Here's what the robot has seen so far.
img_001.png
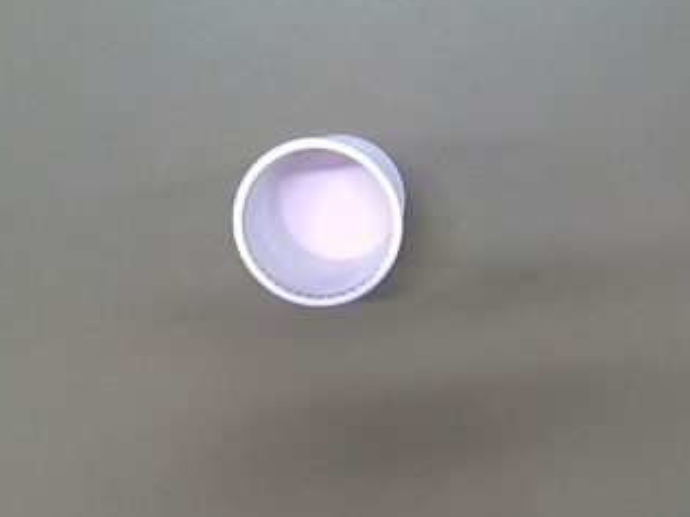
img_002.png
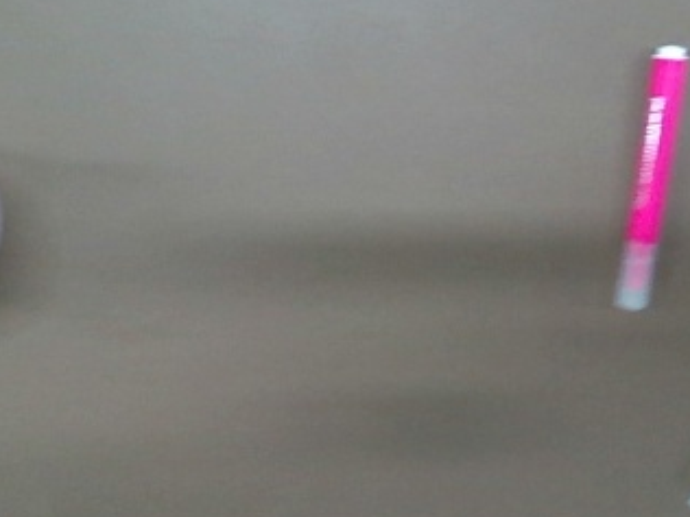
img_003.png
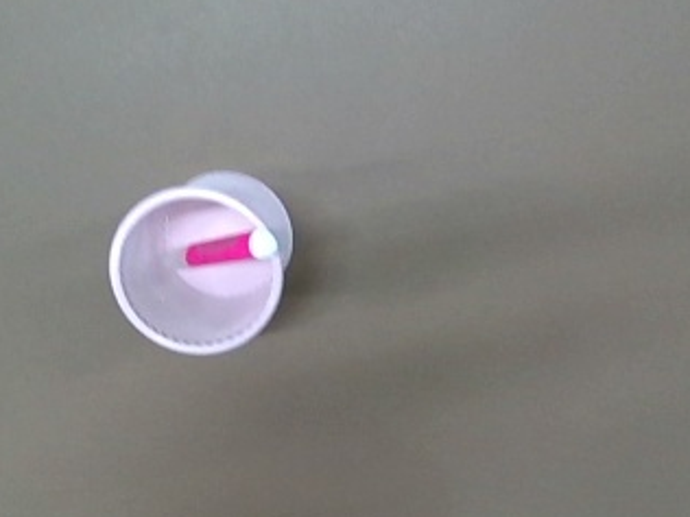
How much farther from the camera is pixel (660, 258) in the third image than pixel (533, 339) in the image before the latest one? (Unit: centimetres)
9.5 centimetres
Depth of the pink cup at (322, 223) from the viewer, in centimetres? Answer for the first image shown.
54.4 centimetres
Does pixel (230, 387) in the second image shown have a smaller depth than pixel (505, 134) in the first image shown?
Yes
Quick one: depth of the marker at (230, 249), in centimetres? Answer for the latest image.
53.6 centimetres
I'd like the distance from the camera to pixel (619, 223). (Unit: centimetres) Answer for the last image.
53.5 centimetres
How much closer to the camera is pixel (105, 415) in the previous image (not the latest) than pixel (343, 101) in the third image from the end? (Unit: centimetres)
7.3 centimetres
